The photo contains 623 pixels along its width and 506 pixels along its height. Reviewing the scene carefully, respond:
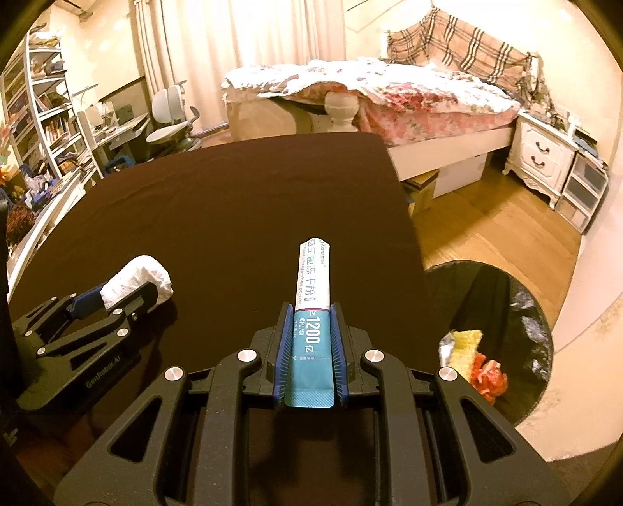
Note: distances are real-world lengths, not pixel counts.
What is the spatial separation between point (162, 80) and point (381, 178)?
109.22 inches

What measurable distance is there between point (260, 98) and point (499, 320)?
3.810ft

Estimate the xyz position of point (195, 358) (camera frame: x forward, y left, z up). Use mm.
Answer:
(141, 81, -74)

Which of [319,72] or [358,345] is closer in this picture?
[358,345]

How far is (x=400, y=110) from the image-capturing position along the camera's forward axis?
0.61 m

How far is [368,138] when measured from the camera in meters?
0.36

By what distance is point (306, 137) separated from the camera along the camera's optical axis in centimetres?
38.5

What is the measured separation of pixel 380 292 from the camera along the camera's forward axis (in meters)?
0.17

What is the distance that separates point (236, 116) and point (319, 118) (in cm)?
137.5

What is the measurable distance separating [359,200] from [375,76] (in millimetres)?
771

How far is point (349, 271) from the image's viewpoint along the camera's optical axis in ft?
0.59

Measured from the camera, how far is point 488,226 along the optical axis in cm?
100.8

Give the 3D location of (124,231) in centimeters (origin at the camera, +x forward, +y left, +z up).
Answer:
(26.0, 26.4, 2.8)

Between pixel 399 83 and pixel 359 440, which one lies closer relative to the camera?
pixel 359 440

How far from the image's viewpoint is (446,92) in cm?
69.6

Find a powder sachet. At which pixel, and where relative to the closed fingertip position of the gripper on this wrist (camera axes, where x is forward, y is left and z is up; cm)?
[313,296], offset (-0.9, 0.1, 1.4)

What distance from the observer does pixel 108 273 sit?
0.677ft

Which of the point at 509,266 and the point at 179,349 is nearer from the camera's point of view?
the point at 179,349
